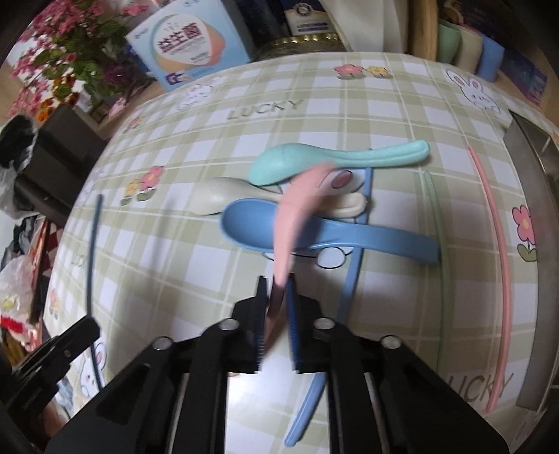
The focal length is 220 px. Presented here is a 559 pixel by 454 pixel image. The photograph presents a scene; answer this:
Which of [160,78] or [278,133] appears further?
[160,78]

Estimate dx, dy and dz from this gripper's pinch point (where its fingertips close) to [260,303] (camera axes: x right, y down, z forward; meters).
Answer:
(-0.008, -0.004, -0.035)

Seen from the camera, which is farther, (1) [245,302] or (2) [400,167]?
(2) [400,167]

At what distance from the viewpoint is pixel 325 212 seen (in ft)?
0.449

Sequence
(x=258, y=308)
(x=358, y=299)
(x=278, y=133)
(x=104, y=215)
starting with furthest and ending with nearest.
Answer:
(x=104, y=215) > (x=278, y=133) > (x=358, y=299) > (x=258, y=308)

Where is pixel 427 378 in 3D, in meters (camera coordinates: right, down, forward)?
(0.049, 0.047, 0.044)

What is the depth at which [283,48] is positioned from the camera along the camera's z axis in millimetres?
378

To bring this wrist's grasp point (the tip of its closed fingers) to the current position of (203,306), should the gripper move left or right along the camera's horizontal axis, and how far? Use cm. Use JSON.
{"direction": "left", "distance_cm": 5.4}

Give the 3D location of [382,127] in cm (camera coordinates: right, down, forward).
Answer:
(9.9, -9.8, 16.8)

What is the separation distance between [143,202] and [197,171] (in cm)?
8.2

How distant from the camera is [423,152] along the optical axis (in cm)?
12.2

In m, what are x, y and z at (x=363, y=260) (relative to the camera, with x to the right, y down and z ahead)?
(0.056, 0.018, 0.129)

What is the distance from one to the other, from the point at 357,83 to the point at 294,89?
3.16 inches

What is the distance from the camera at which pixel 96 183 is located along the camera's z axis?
1.023 feet

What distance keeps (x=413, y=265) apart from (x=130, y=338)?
243 mm

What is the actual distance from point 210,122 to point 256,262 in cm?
20.5

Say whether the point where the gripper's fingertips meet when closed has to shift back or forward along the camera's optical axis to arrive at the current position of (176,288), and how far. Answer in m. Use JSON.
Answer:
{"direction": "forward", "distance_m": 0.030}

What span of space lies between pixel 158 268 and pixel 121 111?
0.866m

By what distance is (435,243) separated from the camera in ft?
0.346

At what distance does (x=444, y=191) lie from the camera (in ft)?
0.419

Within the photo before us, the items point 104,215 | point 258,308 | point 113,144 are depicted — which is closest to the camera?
point 258,308

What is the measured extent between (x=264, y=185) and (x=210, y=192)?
0.046 meters

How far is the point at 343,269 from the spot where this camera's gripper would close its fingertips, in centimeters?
4.3

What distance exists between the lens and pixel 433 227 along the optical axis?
0.121m

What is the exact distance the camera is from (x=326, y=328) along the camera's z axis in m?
0.076

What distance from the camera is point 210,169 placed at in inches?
8.02

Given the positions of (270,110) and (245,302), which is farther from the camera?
(270,110)
